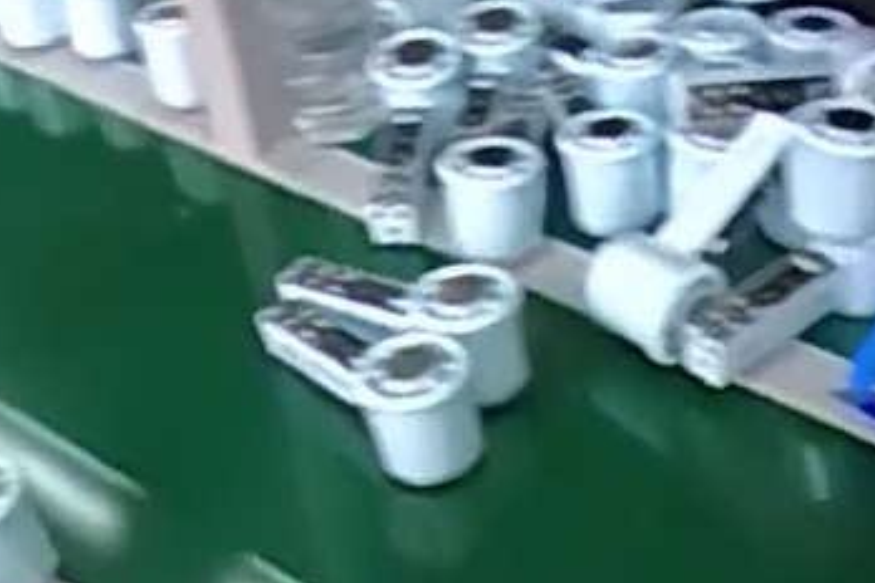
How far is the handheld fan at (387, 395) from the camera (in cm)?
84.3
